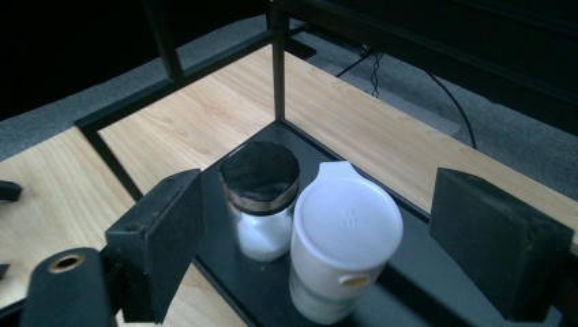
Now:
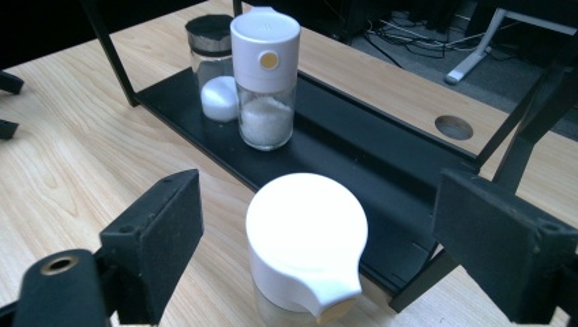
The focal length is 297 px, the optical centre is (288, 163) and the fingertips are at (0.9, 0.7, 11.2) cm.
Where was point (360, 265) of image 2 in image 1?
out of view
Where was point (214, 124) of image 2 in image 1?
[254, 265]
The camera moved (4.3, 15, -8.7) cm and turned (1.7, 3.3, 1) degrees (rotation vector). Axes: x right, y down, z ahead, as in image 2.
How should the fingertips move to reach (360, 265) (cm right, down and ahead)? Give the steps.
In image 1: out of view, so can't triangulate
Estimated depth ~ 24.5 cm
Right of the camera = (x - centre x) * depth / focal length = (360 - 288) * 24.5 / 297 = 5.9 cm
Down from the camera = (y - centre y) * depth / focal length = (265 - 163) * 24.5 / 297 = 8.4 cm
Offset = (right, down, depth) - fingertips = (5.9, 8.4, 24.5) - (0.9, 0.7, 11.2) = (5.0, 7.7, 13.3) cm
Is that point where the fingertips would close? no
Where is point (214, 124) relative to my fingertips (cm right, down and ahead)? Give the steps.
In image 1: (254, 265)
Lens distortion: small
Without the rotation = (254, 265) rotated by (-1.7, -3.3, -1) degrees = (238, 277)
Parallax in y = 277 - 124 = 153 px
Pixels from centre = 277 - 163 = 114 px
Depth = (focal length * move down - pixels from centre * move ahead) / parallax = (297 * 15 - 114 * (-8.7)) / 153 = (4455 - (-991.8)) / 153 = 5446.8 / 153 = 35.6 cm
Right of the camera = (x - centre x) * depth / focal length = (214 - 288) * 35.6 / 297 = -8.9 cm
Down from the camera = (y - centre y) * depth / focal length = (124 - 163) * 35.6 / 297 = -4.7 cm
Offset = (right, down, depth) - fingertips = (-8.9, -4.7, 35.6) - (0.9, 0.7, 11.2) = (-9.8, -5.4, 24.4) cm
Is that point where the fingertips would close? no
